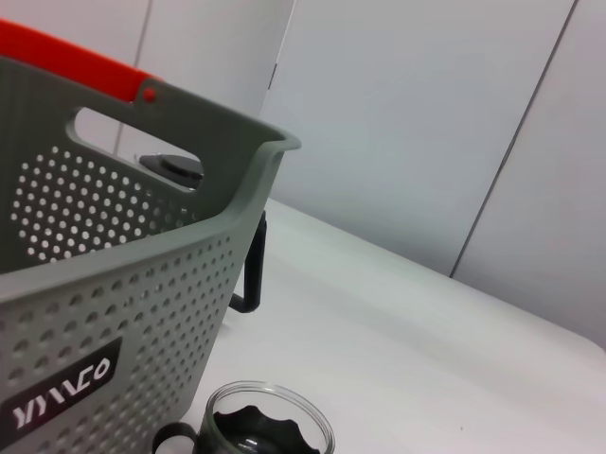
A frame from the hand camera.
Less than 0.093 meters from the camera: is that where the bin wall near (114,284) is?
No.
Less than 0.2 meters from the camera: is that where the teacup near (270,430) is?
No.
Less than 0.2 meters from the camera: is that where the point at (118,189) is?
No.
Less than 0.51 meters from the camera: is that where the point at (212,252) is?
Yes.
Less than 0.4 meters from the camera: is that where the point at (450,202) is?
No.
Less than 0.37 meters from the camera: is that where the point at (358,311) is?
No.
